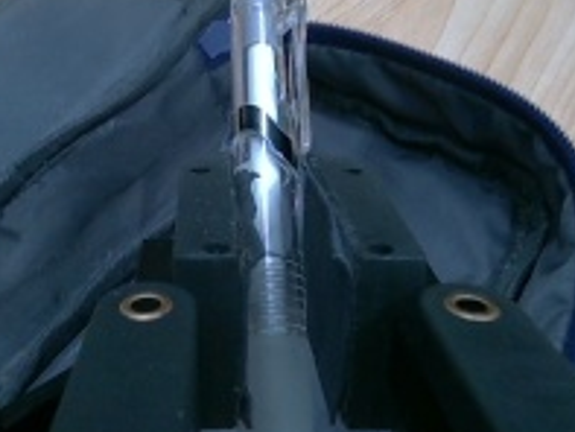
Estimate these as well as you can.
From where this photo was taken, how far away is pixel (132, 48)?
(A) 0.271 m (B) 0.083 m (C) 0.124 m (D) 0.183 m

(D) 0.183 m

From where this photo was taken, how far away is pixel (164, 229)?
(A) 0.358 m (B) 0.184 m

(B) 0.184 m

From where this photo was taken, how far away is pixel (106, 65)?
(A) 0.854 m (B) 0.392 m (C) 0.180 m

(C) 0.180 m

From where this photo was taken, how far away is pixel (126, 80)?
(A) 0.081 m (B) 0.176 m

(B) 0.176 m

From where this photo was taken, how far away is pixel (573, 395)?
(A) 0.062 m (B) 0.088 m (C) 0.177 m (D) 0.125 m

(A) 0.062 m

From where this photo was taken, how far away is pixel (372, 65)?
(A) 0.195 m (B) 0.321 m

(A) 0.195 m

